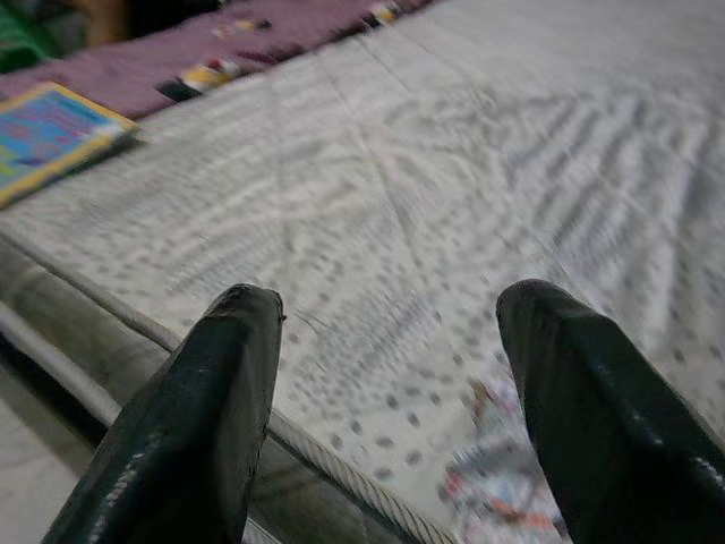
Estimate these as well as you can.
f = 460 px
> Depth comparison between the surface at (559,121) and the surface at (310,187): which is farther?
surface at (559,121)
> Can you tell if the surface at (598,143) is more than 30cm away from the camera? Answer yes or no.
yes
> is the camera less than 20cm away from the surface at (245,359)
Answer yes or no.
yes
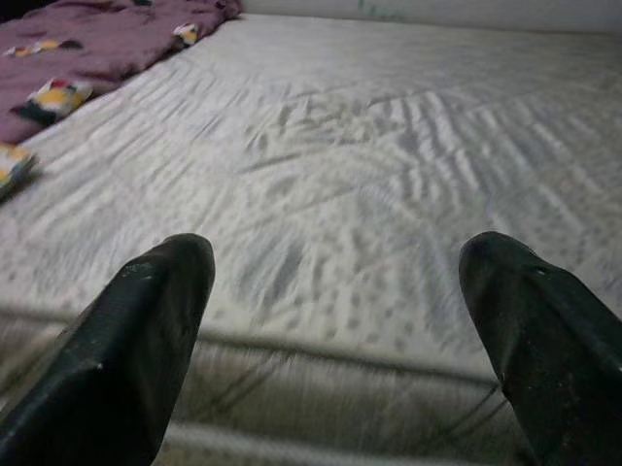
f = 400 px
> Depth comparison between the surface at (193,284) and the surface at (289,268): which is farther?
surface at (289,268)
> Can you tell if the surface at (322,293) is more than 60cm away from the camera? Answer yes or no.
no
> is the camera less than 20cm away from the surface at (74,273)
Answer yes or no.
no
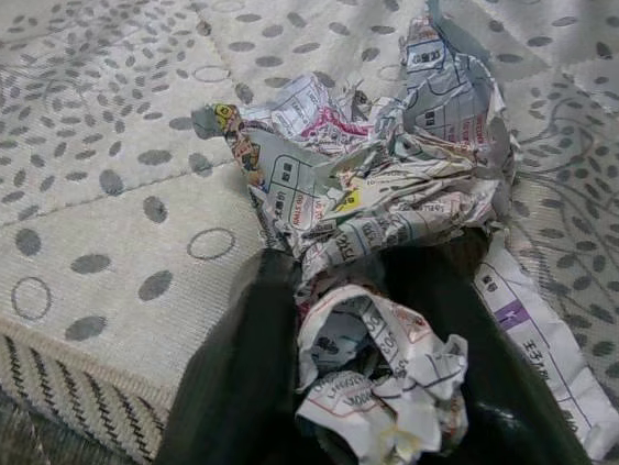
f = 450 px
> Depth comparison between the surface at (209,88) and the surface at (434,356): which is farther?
surface at (209,88)
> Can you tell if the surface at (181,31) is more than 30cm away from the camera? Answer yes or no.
no
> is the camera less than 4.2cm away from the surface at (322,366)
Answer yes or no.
no
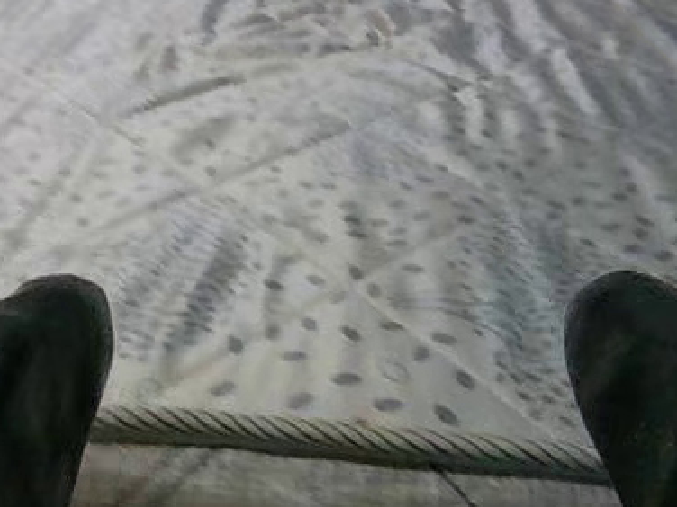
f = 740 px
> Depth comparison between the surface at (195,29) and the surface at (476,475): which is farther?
surface at (195,29)
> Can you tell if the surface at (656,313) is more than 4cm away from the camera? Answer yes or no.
yes
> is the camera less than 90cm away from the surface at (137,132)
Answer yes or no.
yes
